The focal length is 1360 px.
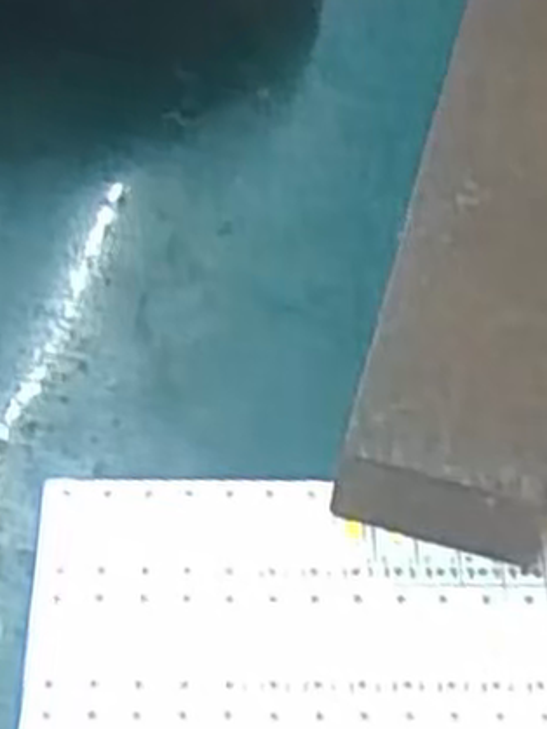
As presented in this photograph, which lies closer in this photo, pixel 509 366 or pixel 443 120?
pixel 509 366

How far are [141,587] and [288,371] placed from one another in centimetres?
4.6

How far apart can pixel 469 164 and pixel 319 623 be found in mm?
83

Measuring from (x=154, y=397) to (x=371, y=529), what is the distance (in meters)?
0.044

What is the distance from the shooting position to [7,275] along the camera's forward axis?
0.246 metres

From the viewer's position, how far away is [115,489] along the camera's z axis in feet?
0.730

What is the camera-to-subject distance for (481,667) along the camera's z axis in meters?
0.208

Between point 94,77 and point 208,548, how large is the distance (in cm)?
10.5

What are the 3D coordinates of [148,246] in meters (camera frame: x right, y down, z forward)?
(-0.023, -0.022, 0.249)

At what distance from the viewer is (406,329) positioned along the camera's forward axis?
0.217 metres

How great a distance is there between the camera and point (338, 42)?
28.1cm

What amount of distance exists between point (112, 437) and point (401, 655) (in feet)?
0.191

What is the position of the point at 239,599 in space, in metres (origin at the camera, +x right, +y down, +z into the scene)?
(-0.005, 0.035, 0.213)

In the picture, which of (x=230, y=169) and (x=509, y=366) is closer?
(x=509, y=366)

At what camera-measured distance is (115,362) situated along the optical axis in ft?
0.776

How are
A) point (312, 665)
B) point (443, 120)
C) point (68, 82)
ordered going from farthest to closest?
point (68, 82), point (443, 120), point (312, 665)

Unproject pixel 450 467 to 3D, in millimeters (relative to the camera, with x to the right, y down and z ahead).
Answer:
(26, 15, 205)

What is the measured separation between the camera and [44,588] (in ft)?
0.701

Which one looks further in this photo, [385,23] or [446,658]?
[385,23]

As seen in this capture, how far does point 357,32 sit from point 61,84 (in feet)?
0.208

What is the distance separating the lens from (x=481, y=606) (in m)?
0.214

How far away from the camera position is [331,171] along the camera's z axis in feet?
0.860

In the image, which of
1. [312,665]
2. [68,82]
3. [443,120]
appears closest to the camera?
[312,665]
